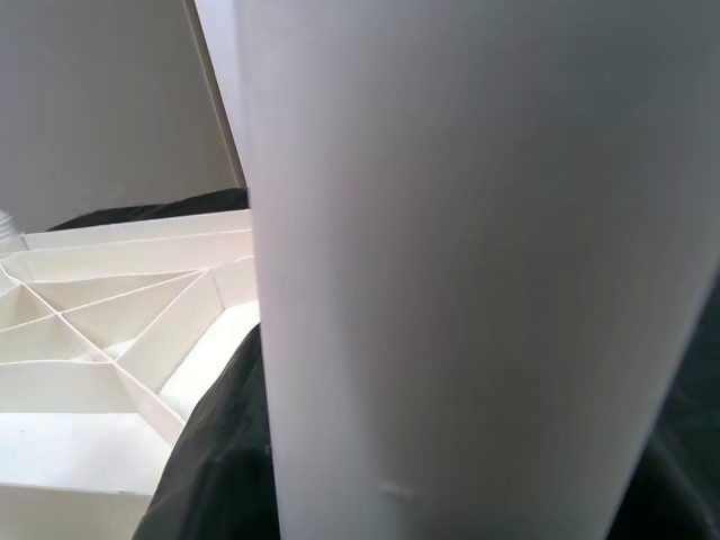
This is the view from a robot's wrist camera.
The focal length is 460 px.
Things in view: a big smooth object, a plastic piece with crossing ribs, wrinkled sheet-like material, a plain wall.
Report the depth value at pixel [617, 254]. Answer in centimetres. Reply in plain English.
Measured from the camera, pixel [617, 254] is 4.9 centimetres away.
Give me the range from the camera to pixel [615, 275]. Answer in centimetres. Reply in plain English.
From the look of it, pixel [615, 275] is 5.0 centimetres from the camera.
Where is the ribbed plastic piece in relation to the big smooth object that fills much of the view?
The ribbed plastic piece is to the left of the big smooth object.
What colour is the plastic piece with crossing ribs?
White
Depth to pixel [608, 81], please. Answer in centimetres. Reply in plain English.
From where the picture was taken, pixel [608, 81] is about 4.2 centimetres away.
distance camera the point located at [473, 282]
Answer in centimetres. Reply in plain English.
From where the picture was taken, the point located at [473, 282] is about 5.0 centimetres away.
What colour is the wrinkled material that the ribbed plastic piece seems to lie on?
Black
